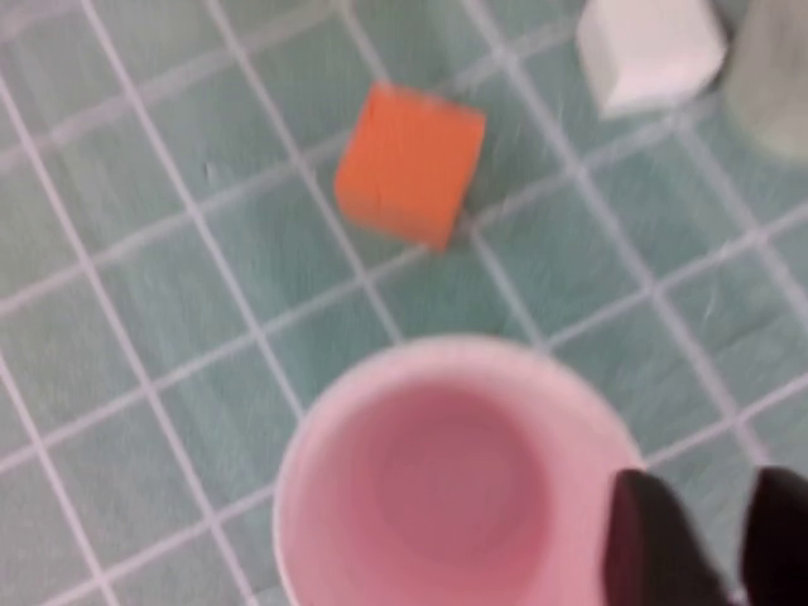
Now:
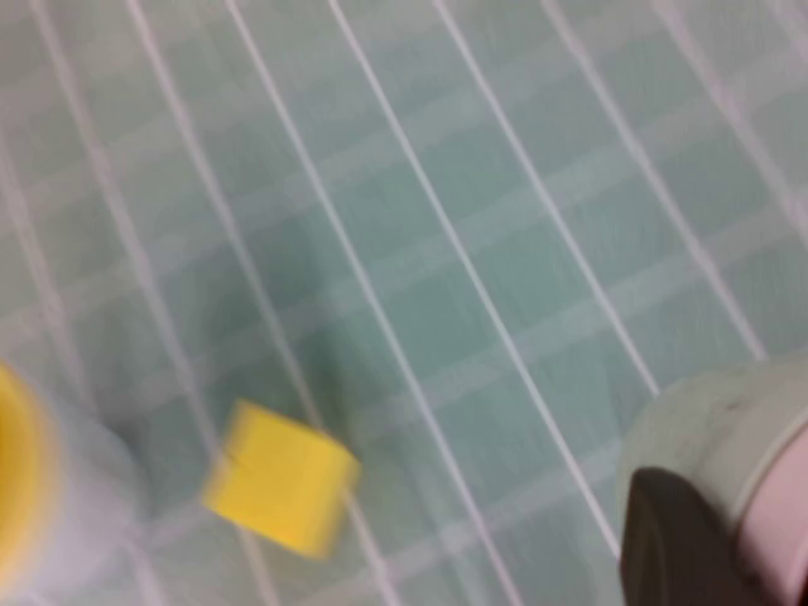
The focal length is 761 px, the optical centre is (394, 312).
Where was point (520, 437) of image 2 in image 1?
out of view
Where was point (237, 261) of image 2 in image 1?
out of view
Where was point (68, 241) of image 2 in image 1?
out of view
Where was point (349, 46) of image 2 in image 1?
out of view
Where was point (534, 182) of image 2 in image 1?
out of view
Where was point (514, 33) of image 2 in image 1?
out of view
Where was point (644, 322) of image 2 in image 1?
out of view
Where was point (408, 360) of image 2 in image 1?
out of view
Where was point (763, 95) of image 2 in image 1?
out of view
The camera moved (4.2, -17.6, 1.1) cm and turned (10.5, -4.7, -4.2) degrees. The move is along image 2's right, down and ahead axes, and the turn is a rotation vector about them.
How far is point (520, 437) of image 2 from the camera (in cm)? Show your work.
Match in image 1: out of view, so can't triangulate
Depth ≈ 29.9 cm
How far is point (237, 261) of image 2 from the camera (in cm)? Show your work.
Match in image 1: out of view, so can't triangulate
Depth ≈ 32.7 cm
